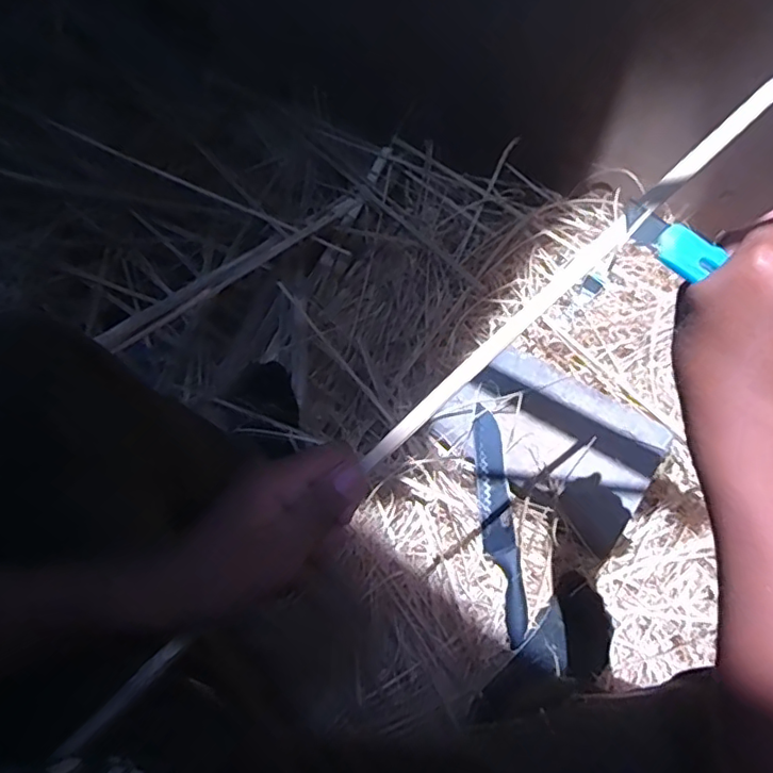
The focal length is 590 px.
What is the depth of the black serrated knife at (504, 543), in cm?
77.7
